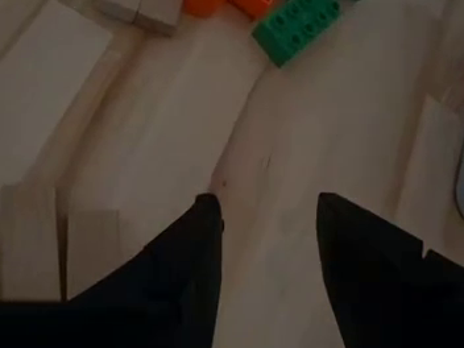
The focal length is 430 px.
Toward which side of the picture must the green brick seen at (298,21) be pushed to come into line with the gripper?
left
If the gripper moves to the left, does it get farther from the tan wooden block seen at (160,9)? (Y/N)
N
